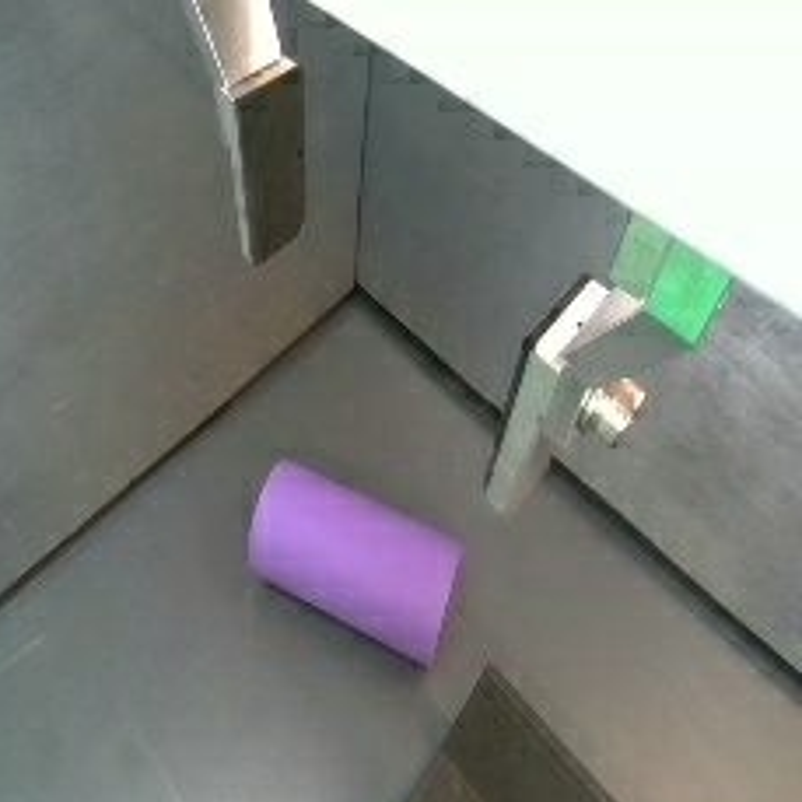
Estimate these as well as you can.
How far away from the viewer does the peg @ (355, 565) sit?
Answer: 26.4 centimetres
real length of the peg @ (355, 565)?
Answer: 9.8 centimetres
